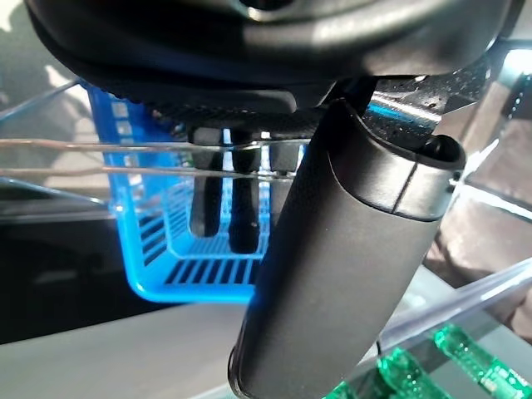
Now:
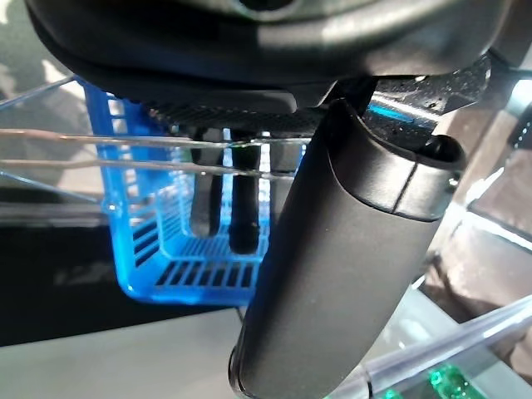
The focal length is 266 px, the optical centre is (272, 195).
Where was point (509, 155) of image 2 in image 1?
[504, 126]
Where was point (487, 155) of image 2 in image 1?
[482, 127]
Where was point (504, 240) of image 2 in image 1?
[502, 211]
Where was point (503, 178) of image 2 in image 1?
[498, 149]
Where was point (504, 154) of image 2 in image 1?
[499, 125]
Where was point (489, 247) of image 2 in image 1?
[487, 218]
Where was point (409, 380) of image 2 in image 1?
[414, 338]
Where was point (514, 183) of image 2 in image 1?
[510, 153]
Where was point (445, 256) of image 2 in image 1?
[444, 229]
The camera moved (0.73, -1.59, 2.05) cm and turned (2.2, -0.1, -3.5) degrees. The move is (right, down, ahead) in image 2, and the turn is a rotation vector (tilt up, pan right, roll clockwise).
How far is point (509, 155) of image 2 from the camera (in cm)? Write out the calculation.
Same point in image 1: (504, 126)
Lens distortion: small
Corrected for the turn = (504, 126) rotated by (-2.2, 0.1, 3.5) degrees = (506, 151)
Disparity in y = 151 - 155 = -4 px, too small to triangulate
Depth: about 89.1 cm
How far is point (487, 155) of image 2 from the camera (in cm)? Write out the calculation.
Same point in image 1: (482, 127)
Lens distortion: small
Corrected for the turn = (482, 127) rotated by (-2.2, 0.1, 3.5) degrees = (484, 151)
Disparity in y = 151 - 155 = -4 px, too small to triangulate
Depth: about 83.4 cm
